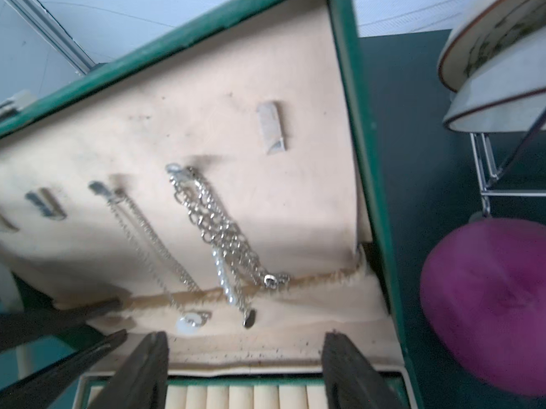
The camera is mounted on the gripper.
### Quick check: fingertips to the magenta ball near (526, 303), along the approach axis, how far? Use a full sentence.
The remaining forward travel before the fingers are even with the magenta ball near (526, 303) is 1.2 in.

### Is the magenta ball near (526, 303) further left than the gripper is? Reply YES or NO.
NO

